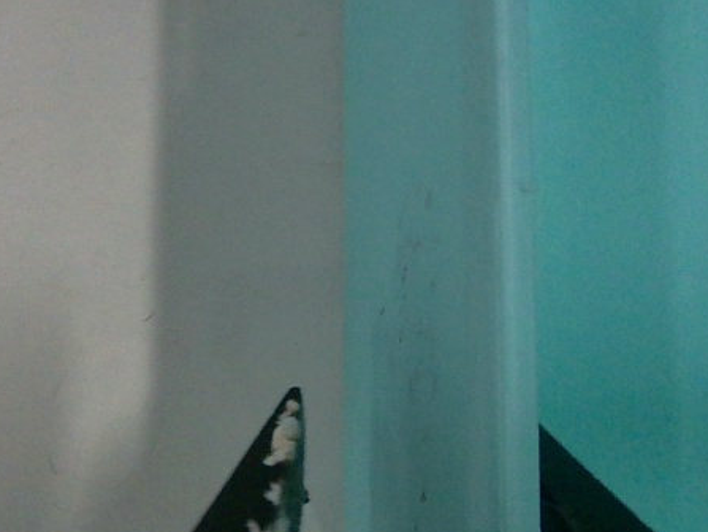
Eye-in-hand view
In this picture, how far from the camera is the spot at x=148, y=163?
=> 14.9 cm
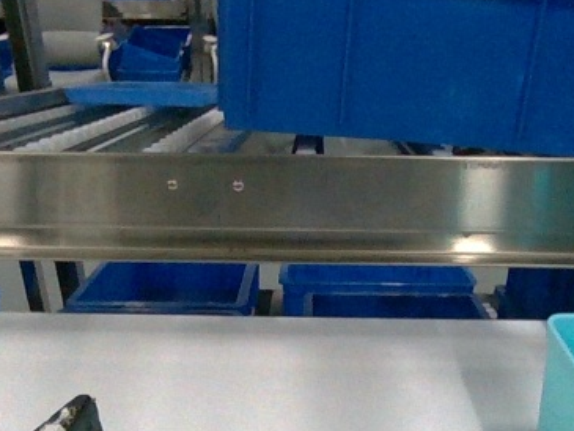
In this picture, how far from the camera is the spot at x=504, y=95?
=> 66.3 cm
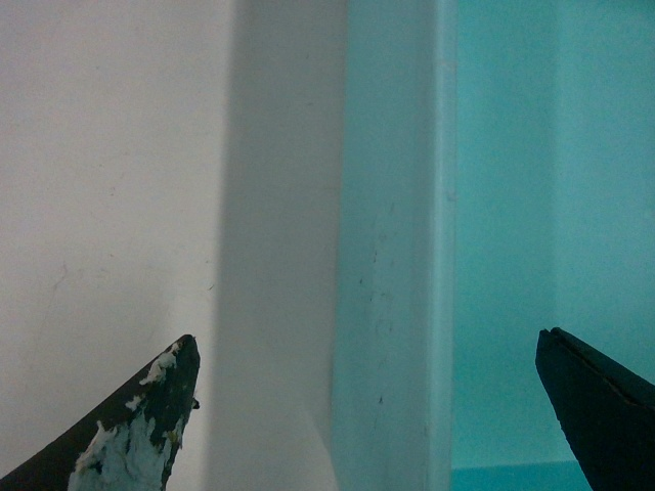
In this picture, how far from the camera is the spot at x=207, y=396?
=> 13.7 cm
